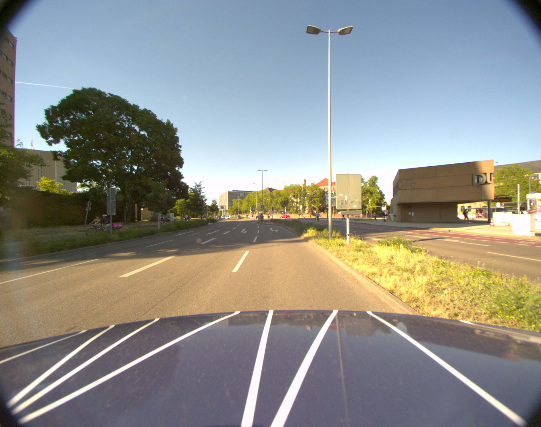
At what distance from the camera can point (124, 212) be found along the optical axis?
27480mm

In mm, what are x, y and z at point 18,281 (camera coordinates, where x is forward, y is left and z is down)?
(5504, 7340, 1924)

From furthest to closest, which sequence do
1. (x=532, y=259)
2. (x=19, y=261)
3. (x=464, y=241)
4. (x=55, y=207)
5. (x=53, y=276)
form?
(x=55, y=207) > (x=464, y=241) > (x=19, y=261) > (x=532, y=259) > (x=53, y=276)

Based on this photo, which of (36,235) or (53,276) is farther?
(36,235)

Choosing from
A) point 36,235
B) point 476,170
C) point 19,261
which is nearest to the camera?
point 19,261

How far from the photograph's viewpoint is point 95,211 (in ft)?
109

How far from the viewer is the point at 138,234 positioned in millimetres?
15152

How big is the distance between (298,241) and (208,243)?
18.5 feet

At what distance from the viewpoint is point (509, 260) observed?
21.3 feet

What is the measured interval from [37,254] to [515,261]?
63.0 ft

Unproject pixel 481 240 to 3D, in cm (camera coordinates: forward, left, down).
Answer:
(1078, -1191, 141)

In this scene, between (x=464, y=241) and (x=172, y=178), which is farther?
(x=172, y=178)

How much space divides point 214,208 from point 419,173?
41321 millimetres

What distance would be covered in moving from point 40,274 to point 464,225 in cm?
3436

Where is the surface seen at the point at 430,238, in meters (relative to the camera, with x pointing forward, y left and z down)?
(12.10, -10.14, 1.45)

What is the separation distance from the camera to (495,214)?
2115cm

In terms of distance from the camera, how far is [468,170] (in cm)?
2309

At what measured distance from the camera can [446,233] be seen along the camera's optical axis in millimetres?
14457

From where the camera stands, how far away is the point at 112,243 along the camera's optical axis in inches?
496

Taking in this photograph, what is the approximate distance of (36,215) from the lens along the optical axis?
80.3ft

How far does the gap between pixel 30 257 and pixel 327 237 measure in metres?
13.9

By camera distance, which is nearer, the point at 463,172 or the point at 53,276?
the point at 53,276

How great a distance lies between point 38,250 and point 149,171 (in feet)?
63.5
